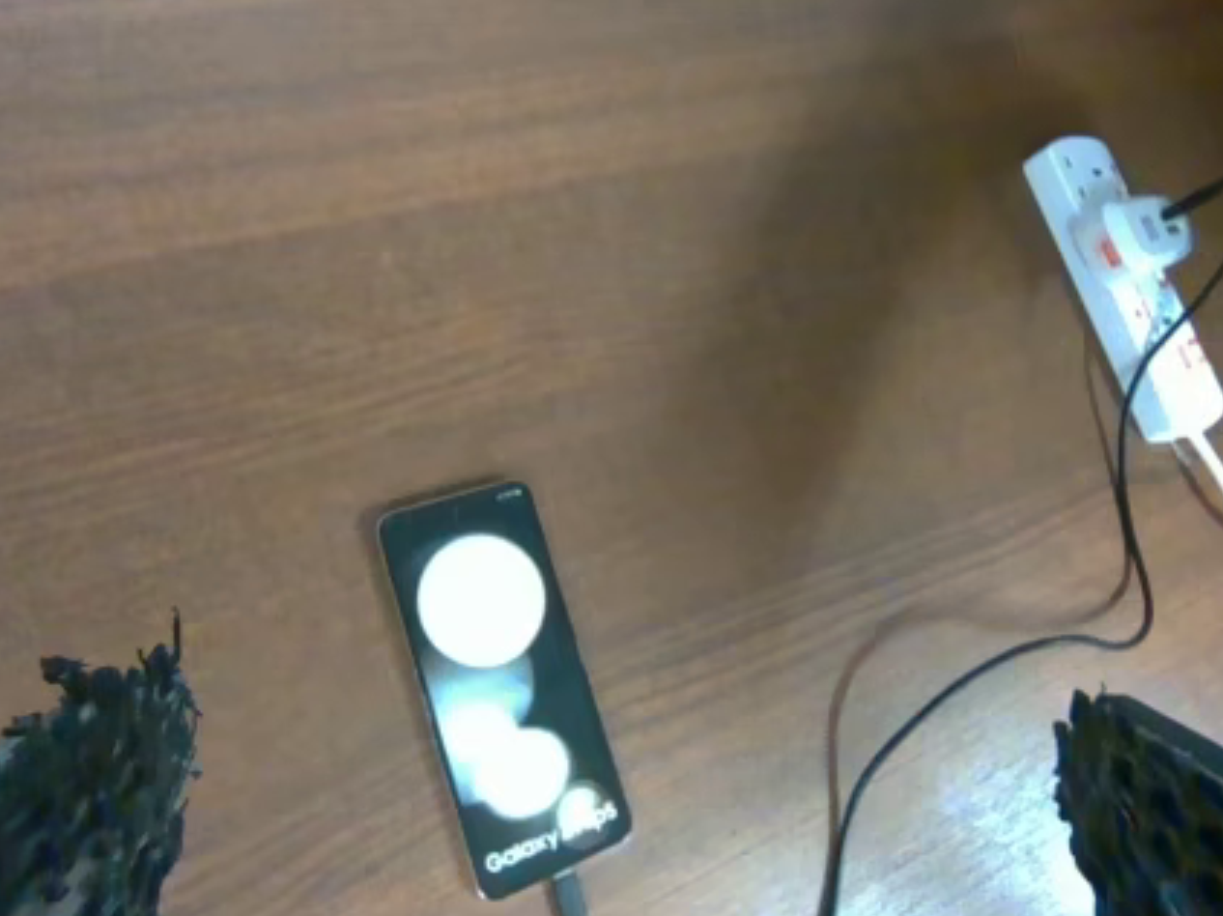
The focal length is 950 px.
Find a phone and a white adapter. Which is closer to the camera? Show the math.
Phone: pixel (523, 749), depth ≈ 40.1 cm
White adapter: pixel (1117, 233), depth ≈ 56.9 cm
Compare the depths: 40.1 < 56.9
Closer: phone
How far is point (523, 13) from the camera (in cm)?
51.7
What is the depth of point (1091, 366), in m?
0.604
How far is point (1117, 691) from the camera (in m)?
0.537
